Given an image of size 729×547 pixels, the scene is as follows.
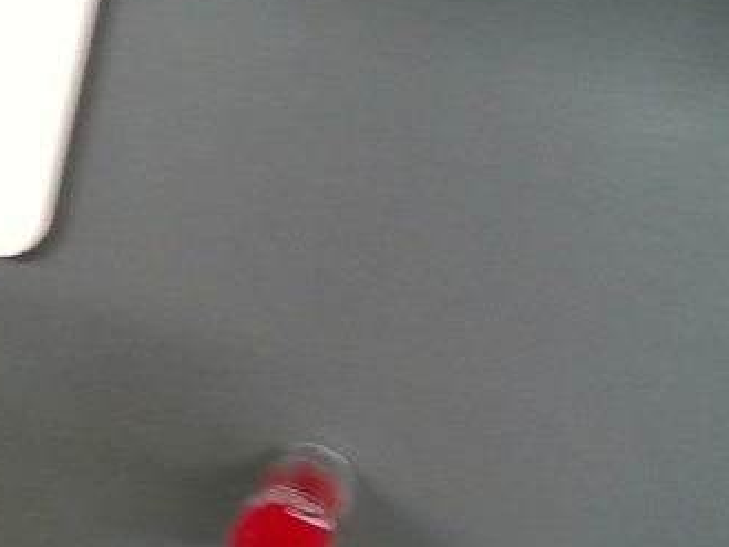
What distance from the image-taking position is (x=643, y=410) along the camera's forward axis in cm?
53.7

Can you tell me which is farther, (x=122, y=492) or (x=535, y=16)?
(x=122, y=492)

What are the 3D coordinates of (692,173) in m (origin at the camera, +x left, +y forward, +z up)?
(-0.186, 0.521, 0.056)

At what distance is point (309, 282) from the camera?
54.2cm

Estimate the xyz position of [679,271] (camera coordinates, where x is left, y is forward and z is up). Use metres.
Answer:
(-0.182, 0.527, 0.000)

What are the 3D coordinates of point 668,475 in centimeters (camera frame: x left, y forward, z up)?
(-18.6, 54.0, -12.5)

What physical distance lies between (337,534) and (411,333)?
14.5 cm

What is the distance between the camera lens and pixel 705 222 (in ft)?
1.72

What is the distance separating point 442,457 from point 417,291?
108 millimetres

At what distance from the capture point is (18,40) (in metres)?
0.54

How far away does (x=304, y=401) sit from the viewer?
551 mm

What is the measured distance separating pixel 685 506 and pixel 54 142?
1.506 ft

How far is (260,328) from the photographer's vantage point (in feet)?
1.79

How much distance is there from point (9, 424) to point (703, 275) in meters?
0.46

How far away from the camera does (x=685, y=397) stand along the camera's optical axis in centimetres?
53.5

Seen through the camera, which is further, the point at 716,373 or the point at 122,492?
the point at 122,492

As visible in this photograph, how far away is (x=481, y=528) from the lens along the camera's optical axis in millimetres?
552

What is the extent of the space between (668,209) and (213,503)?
33.9cm

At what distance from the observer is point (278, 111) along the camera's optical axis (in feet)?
1.75

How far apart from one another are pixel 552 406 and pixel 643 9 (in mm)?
234
